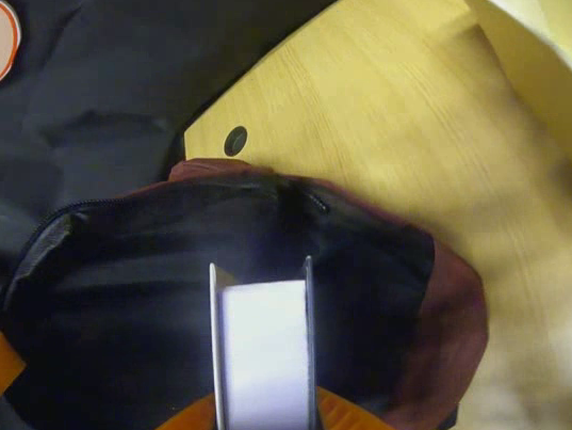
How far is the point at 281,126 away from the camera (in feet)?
1.32

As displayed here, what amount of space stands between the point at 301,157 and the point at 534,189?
243mm

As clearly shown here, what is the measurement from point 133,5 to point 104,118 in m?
0.16

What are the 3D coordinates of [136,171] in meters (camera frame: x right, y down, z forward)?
(-0.205, -0.073, 0.443)

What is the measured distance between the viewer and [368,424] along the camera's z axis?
97mm

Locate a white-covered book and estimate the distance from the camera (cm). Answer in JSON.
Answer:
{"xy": [264, 391], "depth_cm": 11.1}

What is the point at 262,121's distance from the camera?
1.409 ft

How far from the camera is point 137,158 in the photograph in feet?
1.40

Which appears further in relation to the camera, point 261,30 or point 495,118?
point 261,30

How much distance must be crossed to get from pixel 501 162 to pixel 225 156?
36.0 cm

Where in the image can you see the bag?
(139, 299)

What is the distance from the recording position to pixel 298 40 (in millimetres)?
390

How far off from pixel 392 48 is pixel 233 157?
0.27 meters

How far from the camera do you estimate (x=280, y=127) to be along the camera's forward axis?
40.5 cm

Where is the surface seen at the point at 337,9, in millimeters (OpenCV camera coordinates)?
(70, -290, 350)

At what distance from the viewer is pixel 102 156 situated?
38.9cm

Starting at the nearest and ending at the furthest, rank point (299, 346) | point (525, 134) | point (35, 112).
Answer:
point (299, 346) < point (525, 134) < point (35, 112)

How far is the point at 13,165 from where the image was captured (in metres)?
0.31

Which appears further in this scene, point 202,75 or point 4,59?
point 202,75
